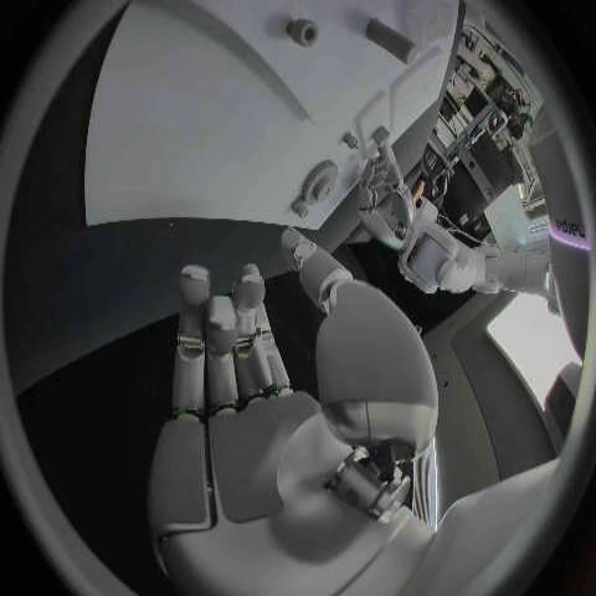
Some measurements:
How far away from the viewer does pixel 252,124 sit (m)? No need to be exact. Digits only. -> 0.10
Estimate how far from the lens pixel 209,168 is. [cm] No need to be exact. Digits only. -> 11
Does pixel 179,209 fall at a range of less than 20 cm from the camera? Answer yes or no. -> yes
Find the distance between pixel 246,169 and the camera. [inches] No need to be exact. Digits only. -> 5
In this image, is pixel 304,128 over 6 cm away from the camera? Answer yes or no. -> yes
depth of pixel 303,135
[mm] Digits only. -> 139
